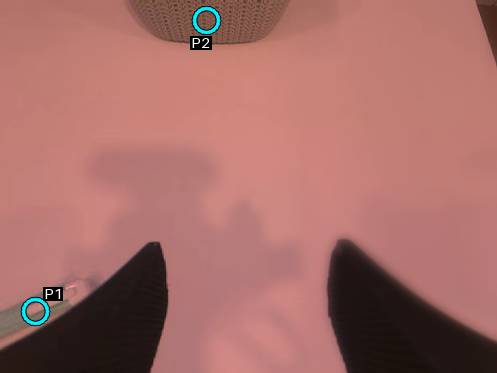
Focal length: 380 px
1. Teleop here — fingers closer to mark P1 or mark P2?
Mark P1.
